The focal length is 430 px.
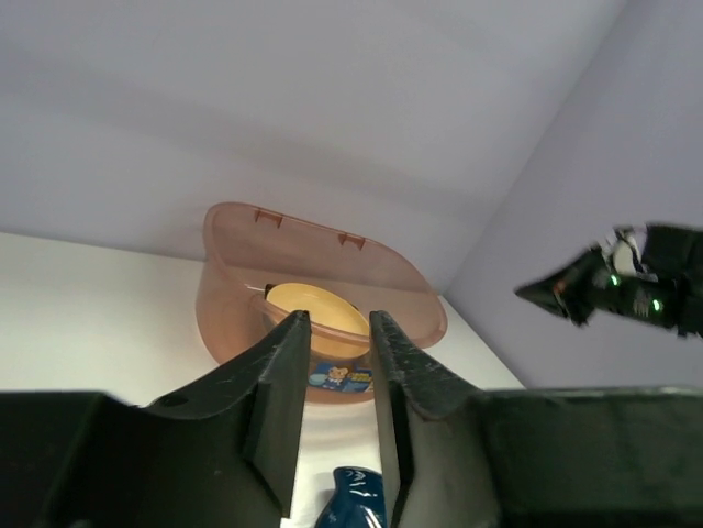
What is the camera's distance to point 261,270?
2.697 ft

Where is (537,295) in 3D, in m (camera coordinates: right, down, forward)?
(0.264, 0.036, 0.616)

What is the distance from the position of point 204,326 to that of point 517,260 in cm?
74.6

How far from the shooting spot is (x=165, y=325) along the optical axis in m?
0.637

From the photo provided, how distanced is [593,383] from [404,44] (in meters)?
0.750

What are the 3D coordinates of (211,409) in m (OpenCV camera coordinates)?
(-0.022, 0.022, 0.066)

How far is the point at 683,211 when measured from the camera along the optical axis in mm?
764

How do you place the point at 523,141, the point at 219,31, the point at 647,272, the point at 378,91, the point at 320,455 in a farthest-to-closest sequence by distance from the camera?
the point at 523,141, the point at 378,91, the point at 219,31, the point at 320,455, the point at 647,272

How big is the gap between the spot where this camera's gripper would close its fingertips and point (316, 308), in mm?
657

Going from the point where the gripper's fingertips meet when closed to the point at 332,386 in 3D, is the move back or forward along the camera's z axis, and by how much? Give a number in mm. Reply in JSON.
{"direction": "forward", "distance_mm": 458}

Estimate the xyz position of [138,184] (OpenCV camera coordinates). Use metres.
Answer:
(-0.352, -0.140, 0.696)

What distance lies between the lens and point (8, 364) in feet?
1.560

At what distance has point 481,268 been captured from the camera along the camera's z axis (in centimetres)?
112.3

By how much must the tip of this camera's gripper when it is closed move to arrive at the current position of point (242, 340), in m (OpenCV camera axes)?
(-0.145, 0.078, 0.426)

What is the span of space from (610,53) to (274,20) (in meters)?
0.716

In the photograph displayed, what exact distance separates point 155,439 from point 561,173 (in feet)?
3.506

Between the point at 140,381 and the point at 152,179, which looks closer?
the point at 140,381

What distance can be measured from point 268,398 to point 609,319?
94.1 cm

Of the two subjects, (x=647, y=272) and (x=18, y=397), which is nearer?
(x=18, y=397)

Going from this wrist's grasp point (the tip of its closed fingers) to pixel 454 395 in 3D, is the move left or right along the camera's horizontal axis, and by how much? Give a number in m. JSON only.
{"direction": "right", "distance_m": 0.023}

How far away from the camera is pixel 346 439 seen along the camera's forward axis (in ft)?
1.997

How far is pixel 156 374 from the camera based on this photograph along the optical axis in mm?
555

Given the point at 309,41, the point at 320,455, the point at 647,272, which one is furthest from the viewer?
the point at 309,41

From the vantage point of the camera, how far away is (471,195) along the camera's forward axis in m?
1.038

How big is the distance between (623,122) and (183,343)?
92.4 cm

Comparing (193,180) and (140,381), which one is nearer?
(140,381)

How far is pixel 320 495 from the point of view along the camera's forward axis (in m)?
0.513
